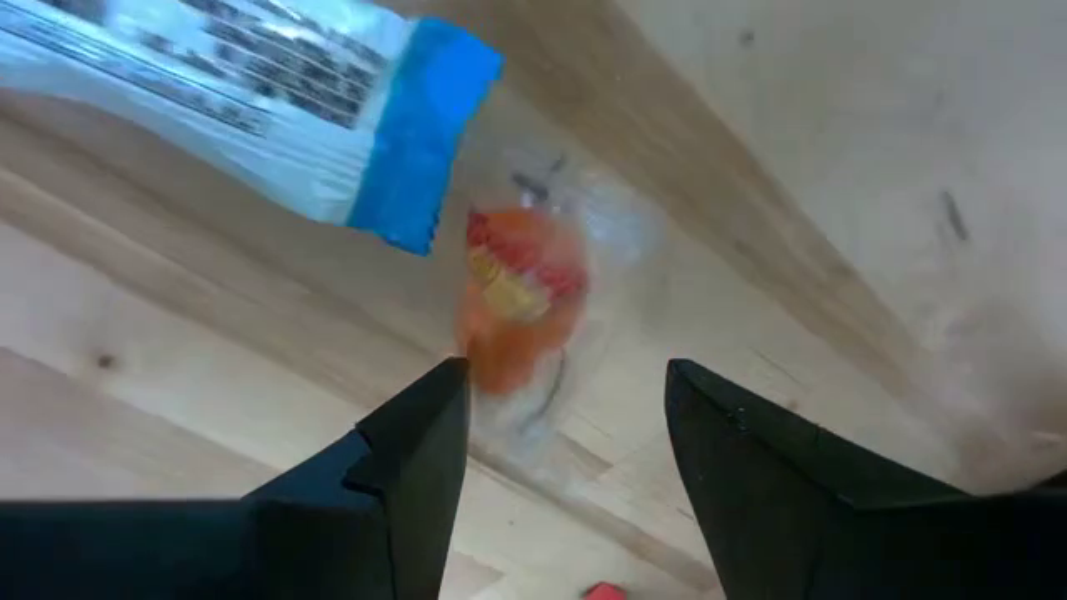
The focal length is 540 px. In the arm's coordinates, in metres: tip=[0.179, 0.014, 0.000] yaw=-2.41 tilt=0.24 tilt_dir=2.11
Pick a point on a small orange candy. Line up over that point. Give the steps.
Small orange candy: pixel (519, 299)
Where the gripper would land: (580, 356)
Error right in the picture ≈ -0.013 m
Error up in the picture ≈ 0.016 m
Picture right, in the arm's axes = (cos(yaw), sin(yaw)) = (cos(-2.41), sin(-2.41)) = (-0.744, -0.668)
Picture up, in the arm's axes = (-sin(yaw), cos(yaw)) = (0.668, -0.744)
Move = error right × picture right + error up × picture up = -0.013 × (-0.744, -0.668) + 0.016 × (0.668, -0.744) = (0.020, -0.003) m
New position = tip + move = (0.179, 0.014) + (0.020, -0.003) = (0.199, 0.011) m
Length of the move = √(0.020² + (-0.003)²) = 0.02022 m
Lined up before moving (within 0.02 m)? 0.02022 ≥ 0.02, so no
